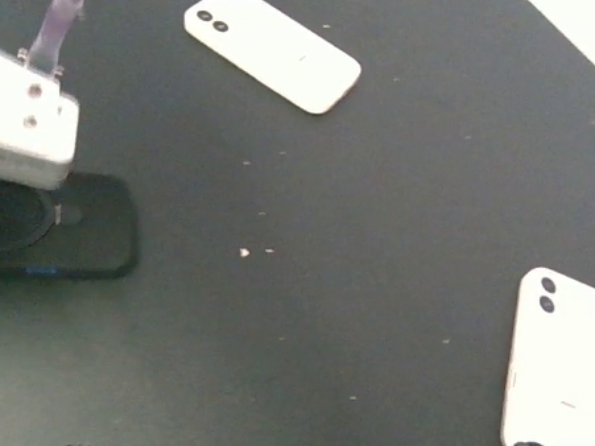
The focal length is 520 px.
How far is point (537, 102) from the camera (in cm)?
50.6
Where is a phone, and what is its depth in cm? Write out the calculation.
Location: (252, 33)
Edges: (199, 1), (344, 94)
Size in pixels = sqrt((344 - 199)^2 + (94 - 1)^2) = 172 px
True size: about 15.4 cm
Distance from the camera = focal length * true size / size in pixels = 520 * 15.4 / 172 = 46.6 cm
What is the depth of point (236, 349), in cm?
32.7
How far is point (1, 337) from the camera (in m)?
0.300
